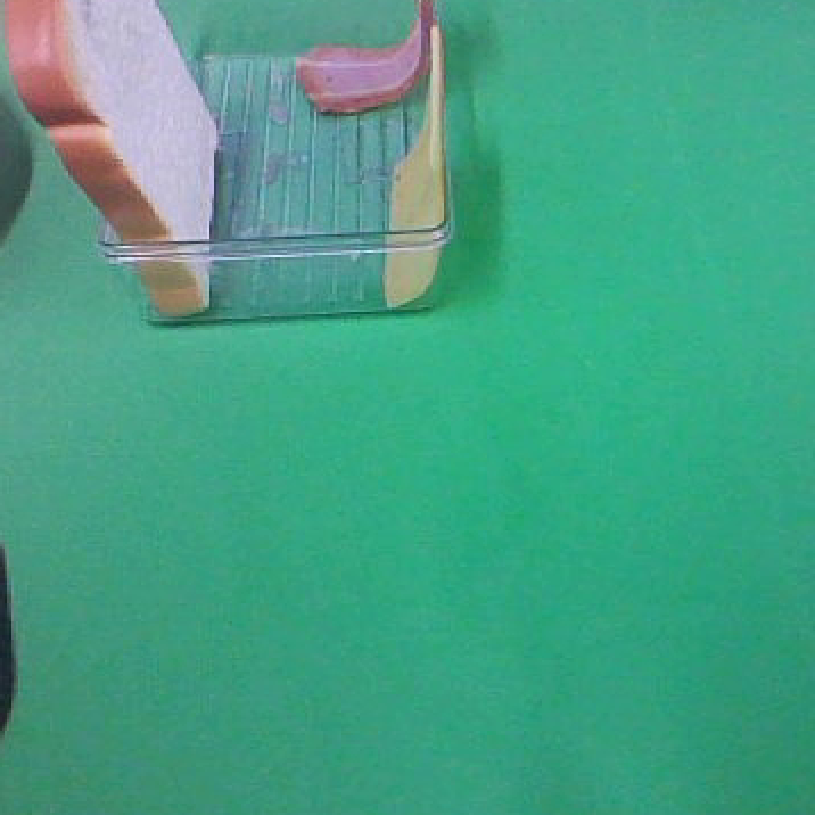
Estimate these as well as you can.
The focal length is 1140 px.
Is the bacon strip at column 342, row 76 positioned less than 860 millimetres from the arm's fingertips? (yes/no) Answer: Yes.
Are my finger tips less than 500 millimetres off from the bread slice at column 99, row 71? (yes/no) Answer: Yes.
